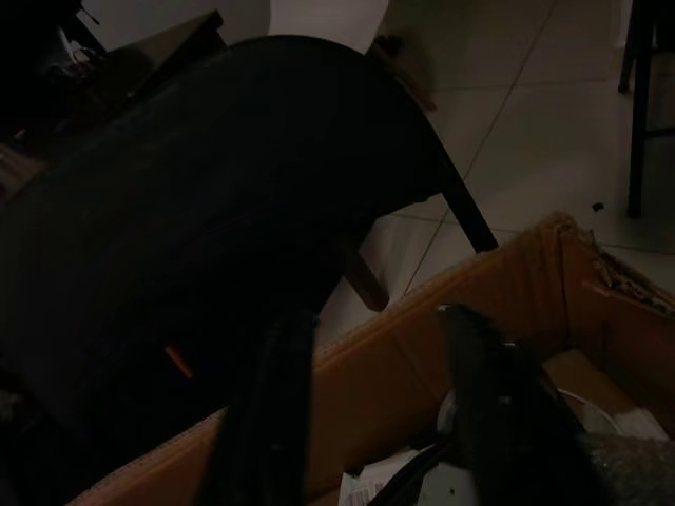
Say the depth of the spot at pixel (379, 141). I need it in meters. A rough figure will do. 0.37m.
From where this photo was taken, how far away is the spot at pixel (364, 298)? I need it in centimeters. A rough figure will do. 104cm.
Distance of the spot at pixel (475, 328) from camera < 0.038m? No.
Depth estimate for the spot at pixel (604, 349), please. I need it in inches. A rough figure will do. 12in.
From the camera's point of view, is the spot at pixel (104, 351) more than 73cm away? No.
